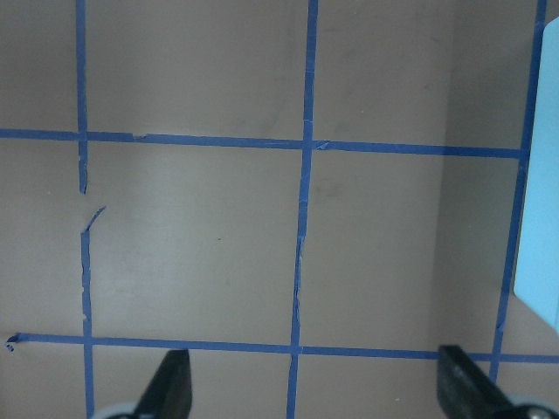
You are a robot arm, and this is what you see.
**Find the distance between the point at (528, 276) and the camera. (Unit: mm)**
435mm

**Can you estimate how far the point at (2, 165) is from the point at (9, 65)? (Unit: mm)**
110mm

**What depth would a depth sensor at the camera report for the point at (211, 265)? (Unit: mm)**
467mm

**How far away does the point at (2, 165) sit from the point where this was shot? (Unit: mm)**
449mm

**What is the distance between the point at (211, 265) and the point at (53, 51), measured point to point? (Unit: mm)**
287mm

